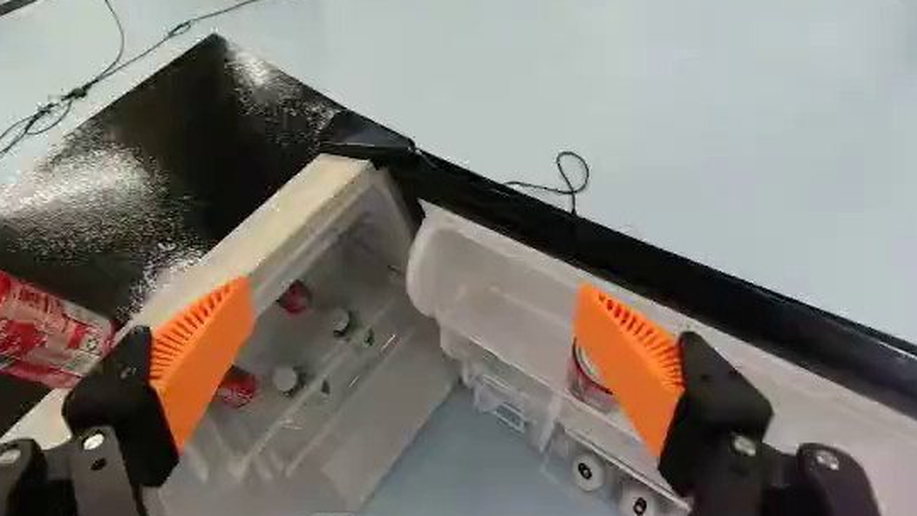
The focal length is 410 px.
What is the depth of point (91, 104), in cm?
218.4
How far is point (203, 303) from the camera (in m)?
0.156
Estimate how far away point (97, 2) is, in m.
3.080
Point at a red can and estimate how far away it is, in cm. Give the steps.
Position in the image: (24, 327)
Edge pixels: (0, 372), (24, 282)
Size in pixels = √((24 - 0)² + (372 - 282)²) = 93 px
Real size ≈ 5.8 cm
Distance from the camera = focal length · real size / size in pixels = 410 · 5.8 / 93 = 25.6 cm
